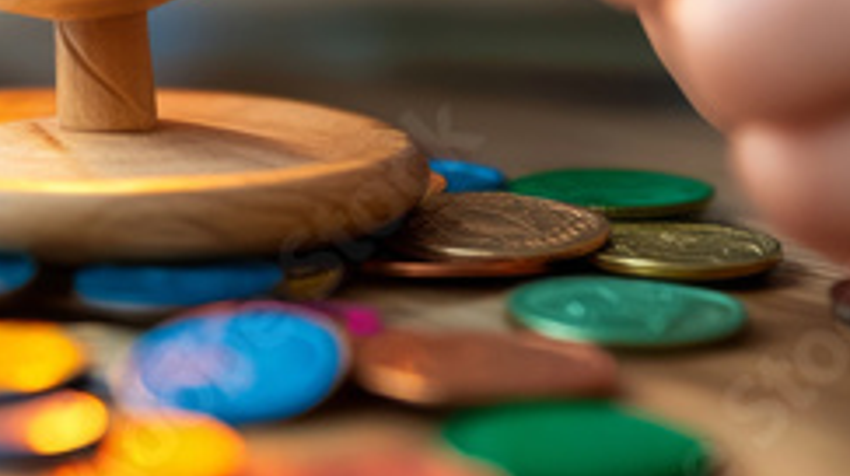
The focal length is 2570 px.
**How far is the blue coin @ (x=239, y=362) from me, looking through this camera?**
25 cm

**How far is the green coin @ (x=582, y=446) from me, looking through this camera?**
23 cm

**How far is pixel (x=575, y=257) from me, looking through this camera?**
29 cm

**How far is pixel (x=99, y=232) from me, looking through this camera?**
27 cm

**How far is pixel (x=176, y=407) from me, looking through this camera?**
24 cm

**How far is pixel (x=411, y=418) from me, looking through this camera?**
25 cm

